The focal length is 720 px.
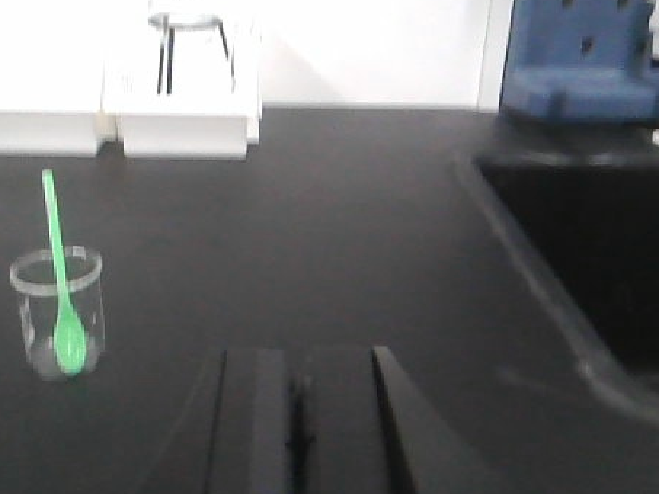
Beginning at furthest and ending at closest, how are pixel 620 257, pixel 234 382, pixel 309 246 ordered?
pixel 620 257 > pixel 309 246 > pixel 234 382

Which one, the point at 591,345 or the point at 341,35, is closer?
the point at 591,345

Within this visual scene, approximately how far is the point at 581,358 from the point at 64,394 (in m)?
0.305

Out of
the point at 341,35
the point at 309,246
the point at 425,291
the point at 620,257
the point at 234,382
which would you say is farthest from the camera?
the point at 341,35

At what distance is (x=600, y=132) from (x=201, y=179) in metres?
0.476

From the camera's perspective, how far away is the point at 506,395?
0.416 metres

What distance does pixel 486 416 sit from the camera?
1.311ft

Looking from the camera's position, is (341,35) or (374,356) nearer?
(374,356)

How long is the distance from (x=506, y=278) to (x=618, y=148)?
357 mm

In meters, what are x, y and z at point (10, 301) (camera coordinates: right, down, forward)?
(-0.216, 0.037, 0.484)

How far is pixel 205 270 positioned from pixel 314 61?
1.559 ft

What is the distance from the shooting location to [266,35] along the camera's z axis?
35.68 inches

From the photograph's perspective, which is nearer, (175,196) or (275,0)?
(175,196)

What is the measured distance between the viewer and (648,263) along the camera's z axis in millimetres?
836

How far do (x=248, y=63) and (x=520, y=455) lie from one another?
0.499 m

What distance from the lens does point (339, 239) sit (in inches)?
23.18

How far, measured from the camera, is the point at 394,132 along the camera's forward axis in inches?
33.31

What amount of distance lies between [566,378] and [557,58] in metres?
0.597

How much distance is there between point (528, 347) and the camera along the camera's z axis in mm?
459

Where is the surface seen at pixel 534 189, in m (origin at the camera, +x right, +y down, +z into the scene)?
(0.221, -0.062, 0.788)

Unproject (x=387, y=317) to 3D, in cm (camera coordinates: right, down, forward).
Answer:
(3.9, 4.7, 48.6)

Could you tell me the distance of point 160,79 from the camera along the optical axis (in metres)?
0.741

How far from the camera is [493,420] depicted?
0.397 m
